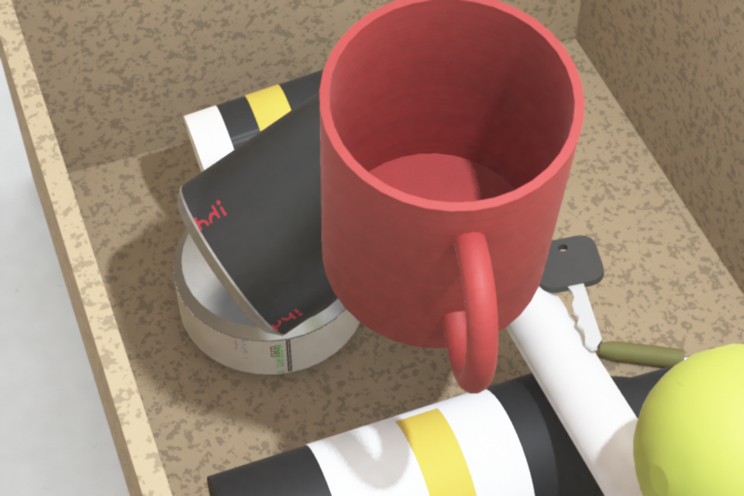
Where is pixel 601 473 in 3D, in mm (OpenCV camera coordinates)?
(82, 81, 525)

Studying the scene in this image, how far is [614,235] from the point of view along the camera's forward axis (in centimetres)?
70.1

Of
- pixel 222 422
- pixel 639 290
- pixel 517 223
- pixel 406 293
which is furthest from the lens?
pixel 639 290

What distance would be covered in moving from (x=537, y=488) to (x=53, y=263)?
0.867ft

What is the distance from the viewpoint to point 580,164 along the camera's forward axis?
729 millimetres

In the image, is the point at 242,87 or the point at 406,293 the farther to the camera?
the point at 242,87

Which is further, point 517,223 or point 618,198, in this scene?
point 618,198

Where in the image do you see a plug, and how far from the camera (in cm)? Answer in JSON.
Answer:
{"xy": [642, 353], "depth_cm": 64.9}

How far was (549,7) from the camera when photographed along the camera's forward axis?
0.758m

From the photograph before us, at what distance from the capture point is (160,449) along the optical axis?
62.8cm

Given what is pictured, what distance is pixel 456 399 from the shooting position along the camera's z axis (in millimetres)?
583

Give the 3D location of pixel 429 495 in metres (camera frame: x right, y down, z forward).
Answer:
(0.022, 0.093, 0.553)

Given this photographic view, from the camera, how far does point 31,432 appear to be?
0.636 meters

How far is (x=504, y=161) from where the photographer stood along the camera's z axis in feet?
1.784

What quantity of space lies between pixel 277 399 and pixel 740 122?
234 millimetres

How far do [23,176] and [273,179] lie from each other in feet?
0.684

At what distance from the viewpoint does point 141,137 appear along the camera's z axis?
2.373 feet

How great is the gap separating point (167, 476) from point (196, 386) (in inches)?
1.80
